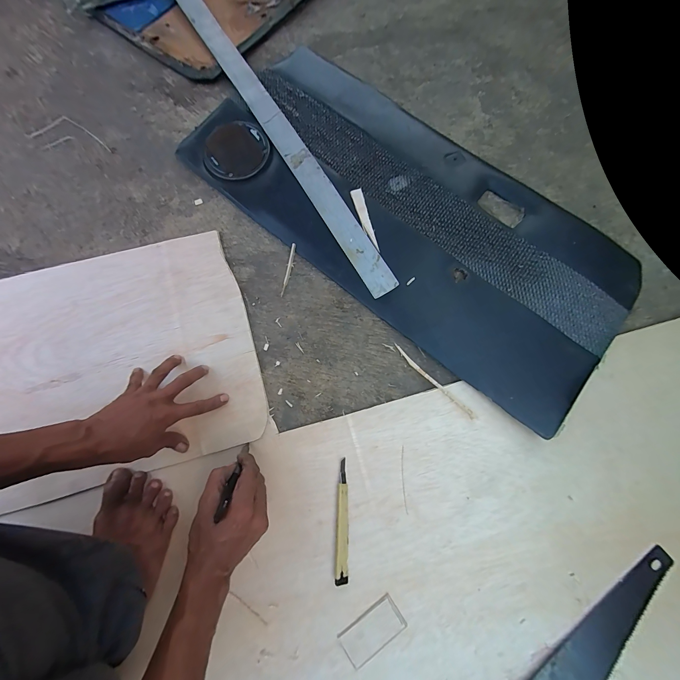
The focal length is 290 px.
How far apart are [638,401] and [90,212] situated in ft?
3.27

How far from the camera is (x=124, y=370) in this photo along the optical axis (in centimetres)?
46.6

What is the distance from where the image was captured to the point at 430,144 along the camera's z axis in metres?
0.56

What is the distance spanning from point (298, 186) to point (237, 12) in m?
0.47

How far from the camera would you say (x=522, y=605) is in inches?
16.18

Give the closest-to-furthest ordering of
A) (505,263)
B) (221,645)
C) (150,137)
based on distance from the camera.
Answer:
(221,645), (505,263), (150,137)

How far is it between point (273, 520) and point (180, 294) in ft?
1.29

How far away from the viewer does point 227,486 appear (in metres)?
0.37

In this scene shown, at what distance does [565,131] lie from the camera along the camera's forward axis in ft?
1.90

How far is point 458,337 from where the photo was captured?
50.0cm

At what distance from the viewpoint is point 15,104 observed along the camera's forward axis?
22.86 inches

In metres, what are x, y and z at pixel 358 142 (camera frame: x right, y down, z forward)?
(0.036, -0.381, 0.563)

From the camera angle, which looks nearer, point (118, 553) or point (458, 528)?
point (118, 553)

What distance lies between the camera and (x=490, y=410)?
46.7 centimetres

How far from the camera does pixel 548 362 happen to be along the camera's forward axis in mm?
471

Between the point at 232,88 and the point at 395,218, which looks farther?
the point at 232,88

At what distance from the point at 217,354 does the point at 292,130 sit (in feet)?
1.47

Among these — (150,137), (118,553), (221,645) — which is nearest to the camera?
(118,553)

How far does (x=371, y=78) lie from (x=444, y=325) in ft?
1.86

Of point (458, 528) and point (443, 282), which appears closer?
point (458, 528)

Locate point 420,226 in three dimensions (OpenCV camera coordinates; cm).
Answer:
(14.5, -20.4, 52.4)

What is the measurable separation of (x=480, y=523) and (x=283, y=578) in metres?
0.30

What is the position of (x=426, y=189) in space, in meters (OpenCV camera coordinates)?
(0.160, -0.280, 0.543)
